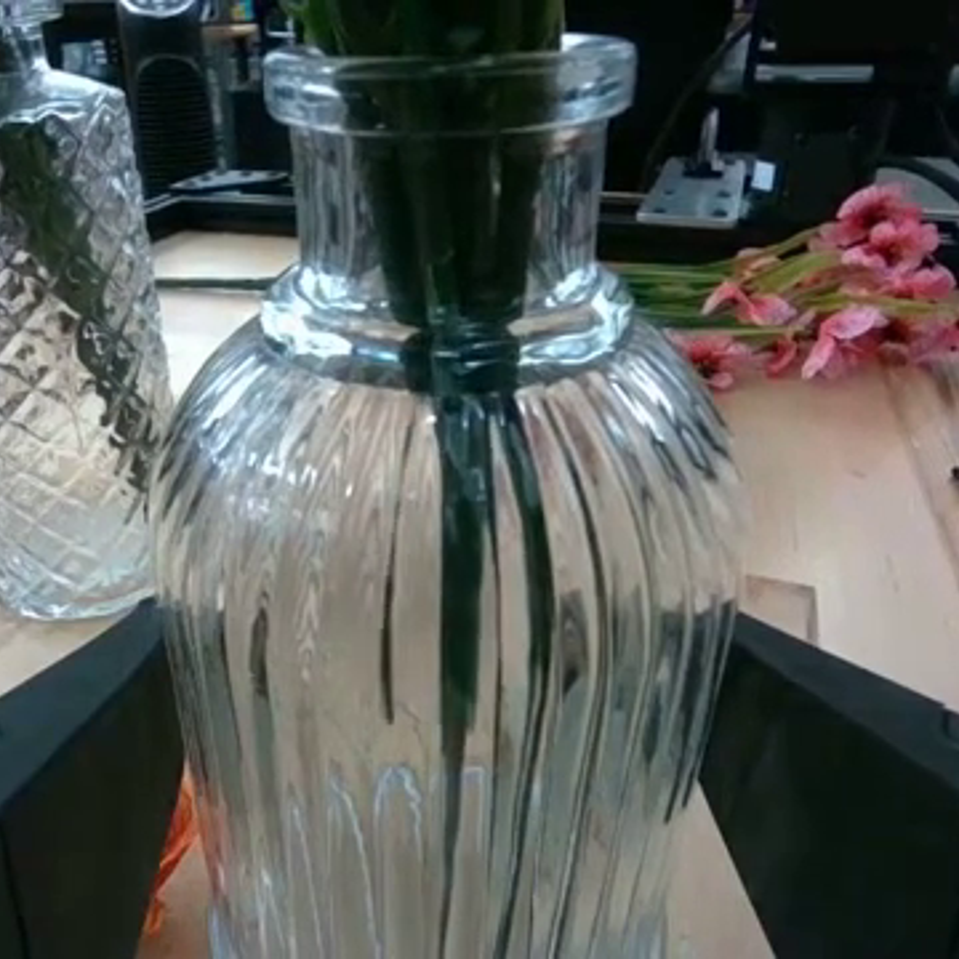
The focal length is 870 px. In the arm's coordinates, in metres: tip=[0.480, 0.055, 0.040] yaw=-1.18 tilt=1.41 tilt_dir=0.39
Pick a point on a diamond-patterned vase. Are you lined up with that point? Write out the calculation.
Diamond-patterned vase: pixel (19, 347)
Going straight down, the gripper lands at: (425, 923)
Offset right in the picture ≈ -0.081 m
Offset up in the picture ≈ 0.084 m
Picture right, in the arm's axes = (cos(yaw), sin(yaw)) = (cos(-1.18), sin(-1.18)) = (0.381, -0.925)
Picture up, in the arm's axes = (-sin(yaw), cos(yaw)) = (0.925, 0.381)
Move = offset right × picture right + offset up × picture up = -0.081 × (0.381, -0.925) + 0.084 × (0.925, 0.381) = (0.047, 0.107) m
New position = tip + move = (0.480, 0.055) + (0.047, 0.107) = (0.527, 0.162) m
Length of the move = √(0.047² + 0.107²) = 0.117 m
Lined up (within 0.02 m)? 0.117 ≥ 0.02, so no
